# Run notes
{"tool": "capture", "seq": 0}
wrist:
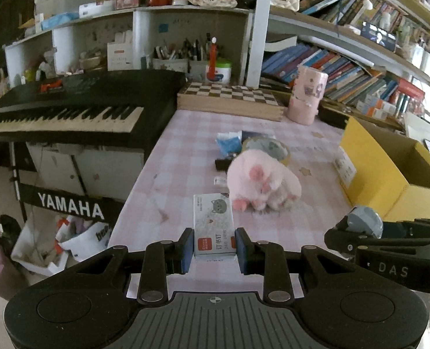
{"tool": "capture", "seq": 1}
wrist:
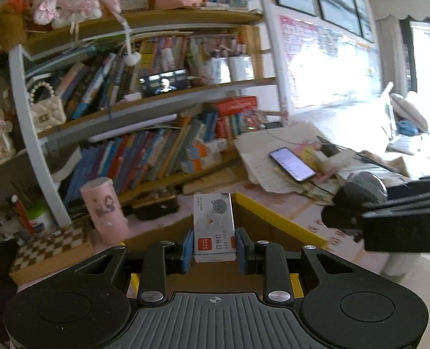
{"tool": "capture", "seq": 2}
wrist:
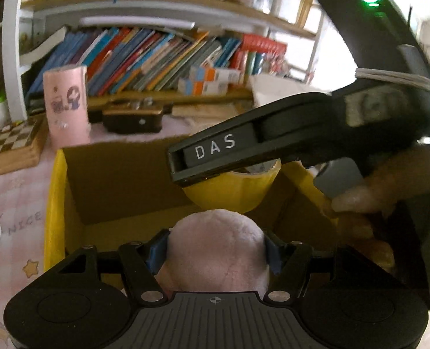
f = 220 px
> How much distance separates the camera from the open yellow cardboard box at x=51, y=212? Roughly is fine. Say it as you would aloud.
Twelve centimetres
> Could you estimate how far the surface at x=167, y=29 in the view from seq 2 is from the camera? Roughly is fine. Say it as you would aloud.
Forty-eight centimetres
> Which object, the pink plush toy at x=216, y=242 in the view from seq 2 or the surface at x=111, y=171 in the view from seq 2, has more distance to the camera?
The surface at x=111, y=171 in the view from seq 2
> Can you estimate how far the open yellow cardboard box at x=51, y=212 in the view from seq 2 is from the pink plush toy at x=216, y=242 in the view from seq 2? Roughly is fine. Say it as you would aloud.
Eleven centimetres
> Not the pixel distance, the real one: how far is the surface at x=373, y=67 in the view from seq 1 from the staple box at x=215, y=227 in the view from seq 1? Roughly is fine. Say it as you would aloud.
Three hundred twenty-three centimetres
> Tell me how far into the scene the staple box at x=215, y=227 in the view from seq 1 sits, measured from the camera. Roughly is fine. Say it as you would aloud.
Fifteen centimetres
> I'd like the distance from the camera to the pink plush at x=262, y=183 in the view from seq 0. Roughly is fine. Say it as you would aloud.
Twenty-seven centimetres
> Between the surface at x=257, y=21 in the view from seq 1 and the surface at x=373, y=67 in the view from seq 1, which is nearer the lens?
The surface at x=257, y=21 in the view from seq 1
